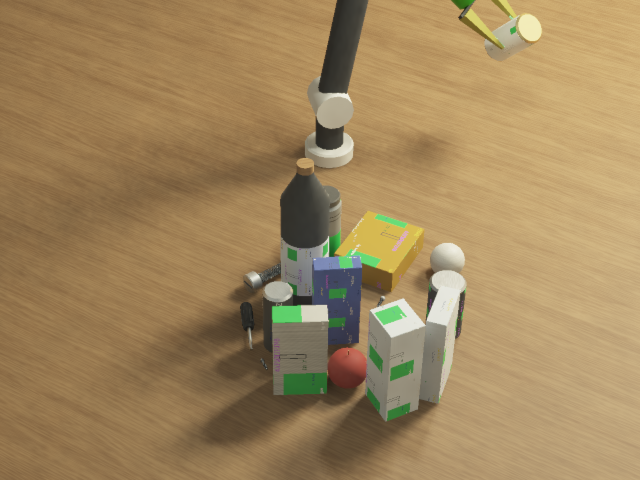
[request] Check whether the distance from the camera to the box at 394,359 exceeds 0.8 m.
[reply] yes
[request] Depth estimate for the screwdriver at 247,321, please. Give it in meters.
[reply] 2.23 m from the camera.
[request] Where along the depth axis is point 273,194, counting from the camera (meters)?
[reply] Roughly 2.56 m from the viewpoint.
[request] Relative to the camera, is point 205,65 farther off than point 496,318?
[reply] yes
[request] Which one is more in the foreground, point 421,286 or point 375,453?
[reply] Looks like point 375,453.
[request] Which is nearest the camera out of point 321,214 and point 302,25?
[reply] Point 321,214 is in front.
